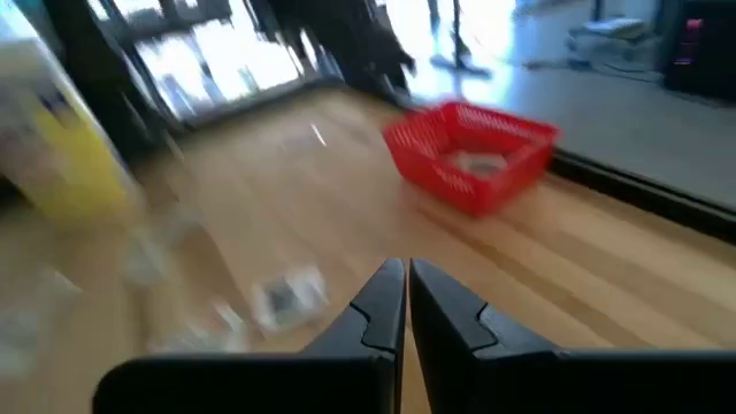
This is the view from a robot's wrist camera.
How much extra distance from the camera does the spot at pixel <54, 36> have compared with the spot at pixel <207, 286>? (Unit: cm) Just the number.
11.8

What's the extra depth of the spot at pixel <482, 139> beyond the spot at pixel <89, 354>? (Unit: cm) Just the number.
12.8

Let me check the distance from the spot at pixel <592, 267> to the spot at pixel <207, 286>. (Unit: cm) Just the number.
33.0

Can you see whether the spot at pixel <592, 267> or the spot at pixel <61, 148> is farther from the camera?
spot at pixel <61, 148>

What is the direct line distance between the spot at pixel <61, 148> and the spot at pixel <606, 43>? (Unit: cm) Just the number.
356.8

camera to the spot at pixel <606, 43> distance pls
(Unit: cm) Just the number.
293.6

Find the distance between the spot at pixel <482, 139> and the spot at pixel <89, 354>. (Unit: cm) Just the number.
42.0

